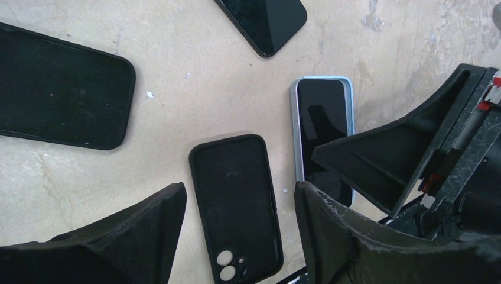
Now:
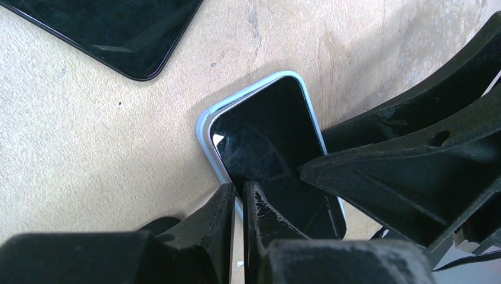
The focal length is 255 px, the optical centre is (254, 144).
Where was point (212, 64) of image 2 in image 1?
[296, 60]
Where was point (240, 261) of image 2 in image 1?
[285, 189]
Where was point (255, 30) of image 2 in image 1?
[321, 50]
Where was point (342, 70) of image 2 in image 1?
[367, 87]
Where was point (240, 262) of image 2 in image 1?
[286, 190]
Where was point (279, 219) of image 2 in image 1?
on the gripper
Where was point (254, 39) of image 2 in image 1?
[320, 54]
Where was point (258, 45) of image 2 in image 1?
[321, 58]
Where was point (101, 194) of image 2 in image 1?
[228, 108]
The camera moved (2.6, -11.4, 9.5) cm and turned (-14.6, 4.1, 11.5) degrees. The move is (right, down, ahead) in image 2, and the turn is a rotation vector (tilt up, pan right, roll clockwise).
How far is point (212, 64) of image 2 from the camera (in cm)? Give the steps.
Same point in image 1: (296, 60)
Lens distortion: small
With the camera's turn undone = (296, 60) rotated by (14.6, -4.1, -11.5) degrees = (255, -25)
Disparity in y = -25 - 64 = -89 px
Pixels from centre = -25 - 144 = -169 px
Depth = (focal length * move down - pixels from centre * move ahead) / disparity = (255 * (-11.4) - (-169) * 9.5) / (-89) = (-2907 - (-1605.5)) / (-89) = -1301.5 / (-89) = 14.6 cm
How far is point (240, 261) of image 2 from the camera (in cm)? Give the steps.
Same point in image 1: (285, 189)
Lens distortion: small
With the camera's turn undone = (285, 189) rotated by (14.6, -4.1, -11.5) degrees = (268, 119)
Disparity in y = 119 - 261 = -142 px
Pixels from centre = 119 - 144 = -25 px
Depth = (focal length * move down - pixels from centre * move ahead) / disparity = (255 * (-11.4) - (-25) * 9.5) / (-142) = (-2907 - (-237.5)) / (-142) = -2669.5 / (-142) = 18.8 cm
